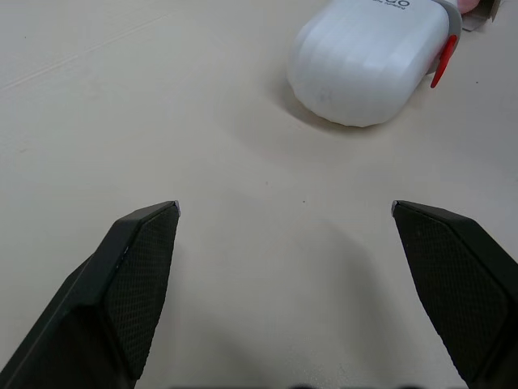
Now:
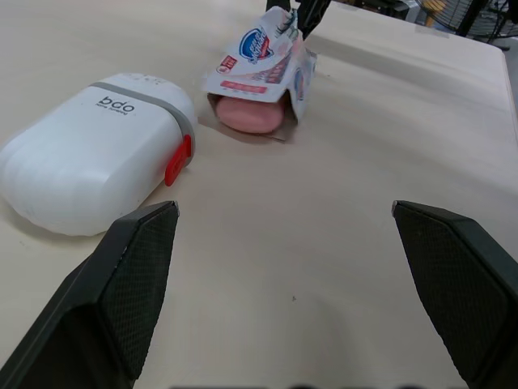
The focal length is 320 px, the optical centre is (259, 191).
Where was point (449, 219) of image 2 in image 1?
on the gripper
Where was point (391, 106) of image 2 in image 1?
out of view
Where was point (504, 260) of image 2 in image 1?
on the gripper
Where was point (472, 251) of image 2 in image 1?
on the gripper
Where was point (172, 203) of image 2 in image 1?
on the gripper
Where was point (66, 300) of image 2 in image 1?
on the gripper
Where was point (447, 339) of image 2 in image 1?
on the gripper
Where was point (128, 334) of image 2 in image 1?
on the gripper
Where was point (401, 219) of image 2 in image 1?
on the gripper
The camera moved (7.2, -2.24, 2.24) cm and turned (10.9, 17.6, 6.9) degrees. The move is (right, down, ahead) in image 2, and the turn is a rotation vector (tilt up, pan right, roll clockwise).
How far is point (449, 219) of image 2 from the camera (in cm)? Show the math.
Same point in image 1: it moves with the camera, so can't triangulate
Depth ≈ 7.6 cm
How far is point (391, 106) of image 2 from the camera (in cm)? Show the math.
Same point in image 1: out of view, so can't triangulate
Depth ≈ 30.6 cm
